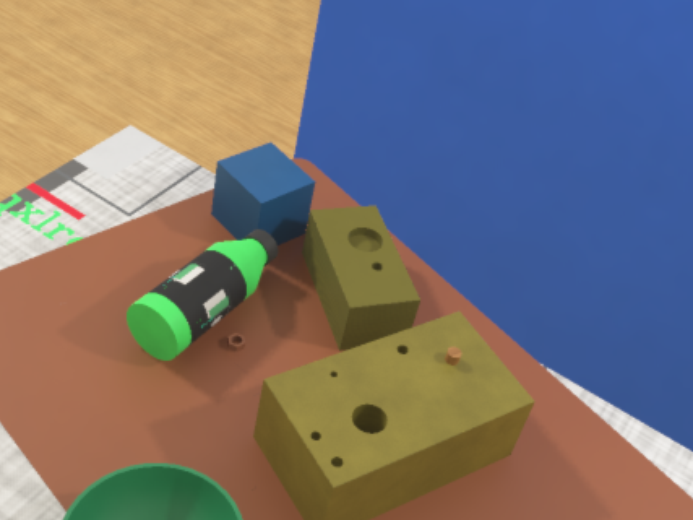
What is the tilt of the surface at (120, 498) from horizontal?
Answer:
58°.
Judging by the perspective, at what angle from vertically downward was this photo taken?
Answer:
47°.
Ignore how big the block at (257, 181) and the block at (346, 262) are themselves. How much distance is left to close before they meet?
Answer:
1.8 cm.
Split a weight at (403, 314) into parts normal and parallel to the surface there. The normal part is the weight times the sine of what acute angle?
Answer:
0°.
